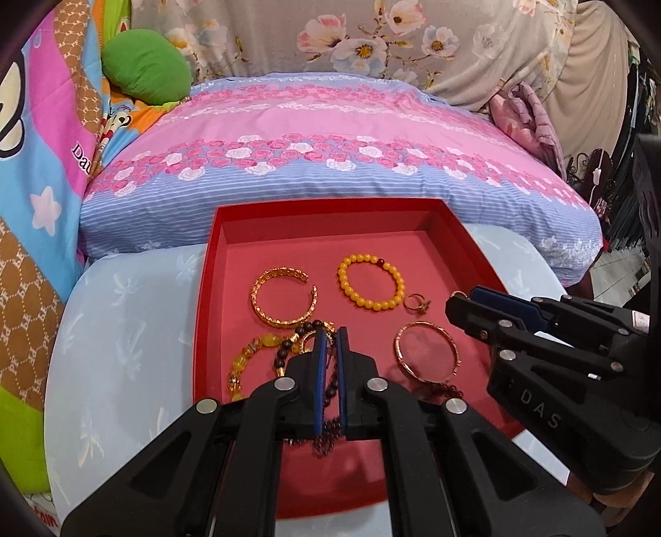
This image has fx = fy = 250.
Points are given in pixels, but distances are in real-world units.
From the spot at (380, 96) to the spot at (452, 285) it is 728 mm.
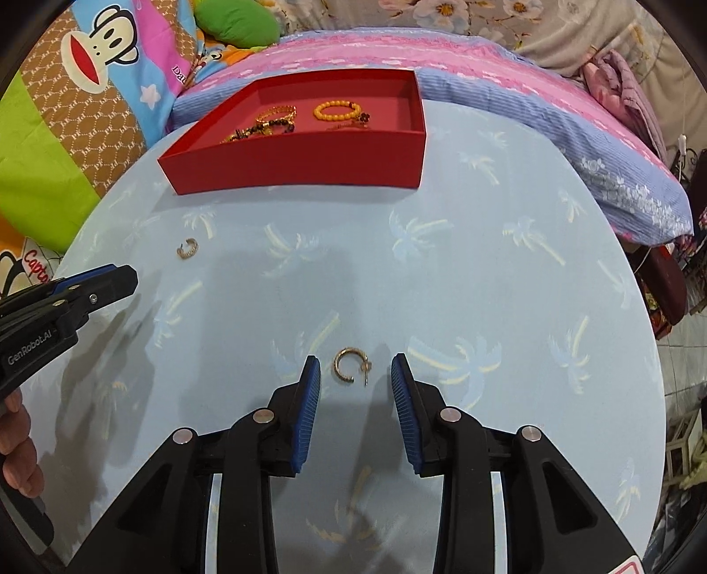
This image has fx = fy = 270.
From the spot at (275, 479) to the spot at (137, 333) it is 141 mm.
